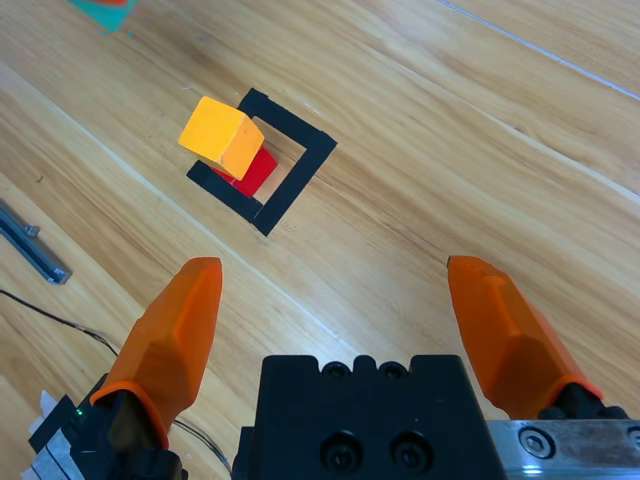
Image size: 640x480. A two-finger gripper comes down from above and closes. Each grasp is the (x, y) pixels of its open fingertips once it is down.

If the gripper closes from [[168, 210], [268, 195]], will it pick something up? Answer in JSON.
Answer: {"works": false, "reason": "misses"}

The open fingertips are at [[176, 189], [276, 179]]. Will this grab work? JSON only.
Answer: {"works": false, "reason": "slips"}

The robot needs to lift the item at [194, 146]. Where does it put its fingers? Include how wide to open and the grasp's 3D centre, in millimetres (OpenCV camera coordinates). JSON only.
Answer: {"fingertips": [[179, 156], [283, 141]], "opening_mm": 87, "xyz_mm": [-70, -77, 304]}

